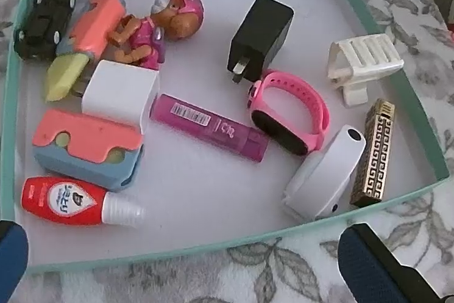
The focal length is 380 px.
**Question:** Which is the closer of the two, the red glue bottle or the black toy car?
**Answer:** The red glue bottle.

**Question:** How broad is the red glue bottle?
**Answer:** 1.0 inches.

**Question:** Measure the black toy car at (46, 24) to the red glue bottle at (63, 200), straight line.
**Answer:** 5.5 inches.

